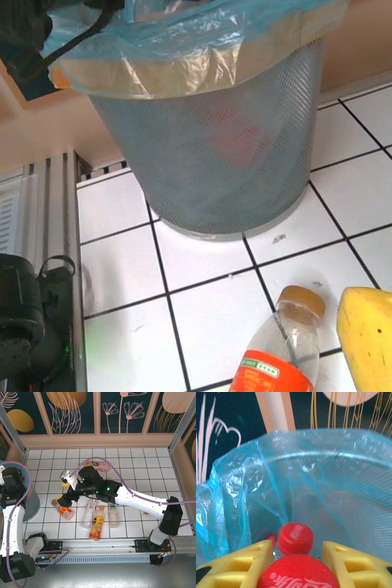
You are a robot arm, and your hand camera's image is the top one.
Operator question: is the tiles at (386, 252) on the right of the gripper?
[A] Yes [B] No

[A]

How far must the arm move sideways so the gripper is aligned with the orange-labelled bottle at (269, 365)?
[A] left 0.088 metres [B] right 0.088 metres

[B]

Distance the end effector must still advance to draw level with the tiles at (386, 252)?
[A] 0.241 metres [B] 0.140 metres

[A]

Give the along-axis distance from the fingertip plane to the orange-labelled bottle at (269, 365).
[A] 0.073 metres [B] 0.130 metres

[B]

